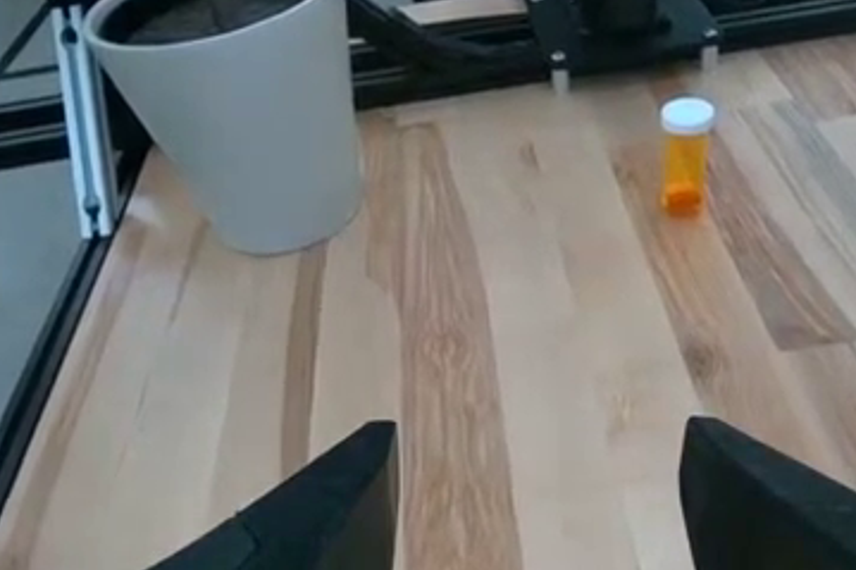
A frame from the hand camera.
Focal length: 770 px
**Question:** Stitching this image onto the right end of a panorama, would the white pot at (x=239, y=94) sit nearer the stitch line than the far edge?
**Answer:** yes

**Question:** Which image half, right or left, should the arm drop a lid in so it is on the other side from the small orange medicine bottle at (x=685, y=113)?
**Answer:** left

